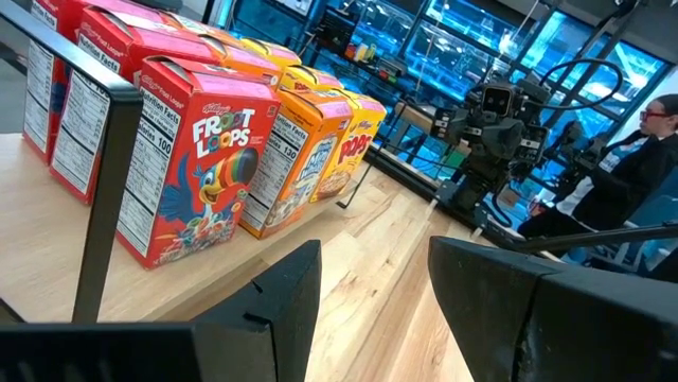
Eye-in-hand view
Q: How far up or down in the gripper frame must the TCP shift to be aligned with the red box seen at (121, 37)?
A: 7.2cm up.
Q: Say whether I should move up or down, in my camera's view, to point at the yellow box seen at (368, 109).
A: Up.
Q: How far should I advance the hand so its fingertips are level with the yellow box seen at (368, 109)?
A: 22.8cm.
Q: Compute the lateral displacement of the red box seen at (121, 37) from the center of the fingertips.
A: 13.0cm left.
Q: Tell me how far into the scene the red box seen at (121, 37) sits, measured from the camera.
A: 18.4cm.
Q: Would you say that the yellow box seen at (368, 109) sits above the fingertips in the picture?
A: Yes.
